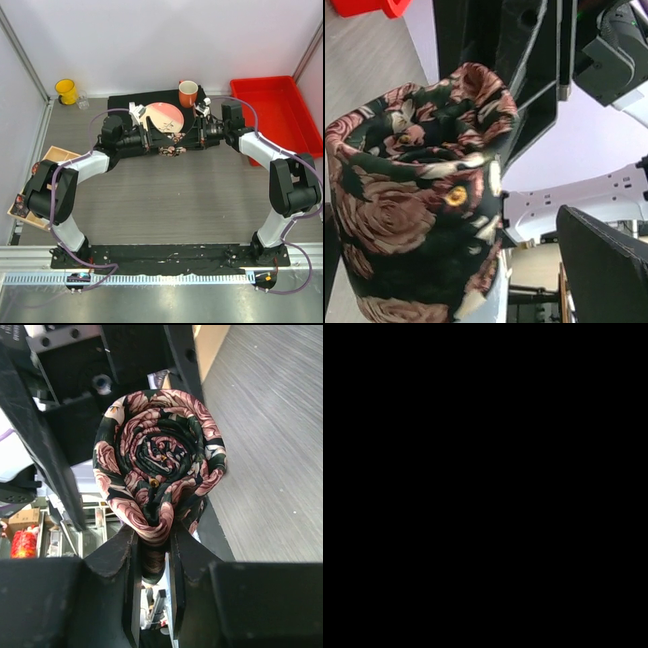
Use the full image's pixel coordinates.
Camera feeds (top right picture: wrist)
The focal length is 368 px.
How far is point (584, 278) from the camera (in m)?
0.116
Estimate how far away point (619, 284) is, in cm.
9.2
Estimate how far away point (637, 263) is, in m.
0.084
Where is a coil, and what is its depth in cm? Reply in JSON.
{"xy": [419, 219], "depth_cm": 10.2}
